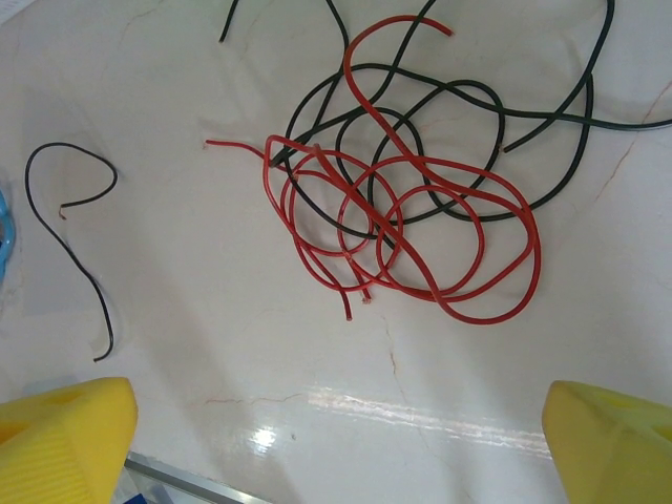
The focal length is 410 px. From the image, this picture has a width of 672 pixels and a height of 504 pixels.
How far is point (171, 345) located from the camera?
35.8 cm

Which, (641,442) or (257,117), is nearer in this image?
(641,442)

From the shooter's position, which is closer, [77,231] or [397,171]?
[397,171]

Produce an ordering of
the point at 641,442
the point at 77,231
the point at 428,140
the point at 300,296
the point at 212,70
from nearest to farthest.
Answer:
the point at 641,442, the point at 428,140, the point at 300,296, the point at 212,70, the point at 77,231

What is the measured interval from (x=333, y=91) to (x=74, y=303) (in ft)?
1.162

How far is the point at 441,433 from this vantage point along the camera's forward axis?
244mm

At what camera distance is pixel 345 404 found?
27.5 centimetres

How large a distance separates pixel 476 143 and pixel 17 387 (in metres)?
0.574

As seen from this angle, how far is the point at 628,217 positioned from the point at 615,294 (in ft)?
0.125

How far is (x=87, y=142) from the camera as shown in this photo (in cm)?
42.2

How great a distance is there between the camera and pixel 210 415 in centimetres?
33.6

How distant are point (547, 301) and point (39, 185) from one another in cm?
52.6

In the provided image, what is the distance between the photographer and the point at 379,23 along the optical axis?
0.843 feet

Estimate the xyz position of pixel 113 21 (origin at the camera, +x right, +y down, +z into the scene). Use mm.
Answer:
(-216, -226, 401)

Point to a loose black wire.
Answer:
(67, 247)

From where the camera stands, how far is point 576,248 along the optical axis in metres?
0.210

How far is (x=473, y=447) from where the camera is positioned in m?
0.235

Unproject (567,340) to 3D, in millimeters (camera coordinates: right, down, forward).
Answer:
(121, 46, 212)
